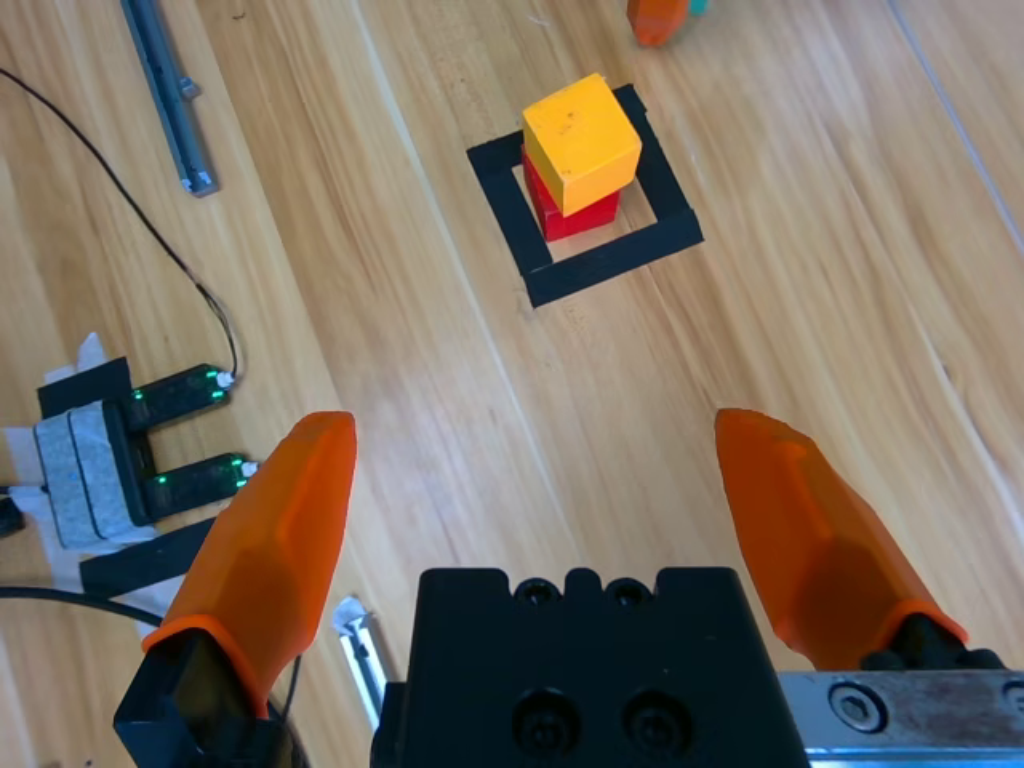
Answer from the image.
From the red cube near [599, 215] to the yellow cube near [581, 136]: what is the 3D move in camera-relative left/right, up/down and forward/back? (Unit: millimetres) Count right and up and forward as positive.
(-16, 17, -61)
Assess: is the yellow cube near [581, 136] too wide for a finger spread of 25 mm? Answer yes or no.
Yes.
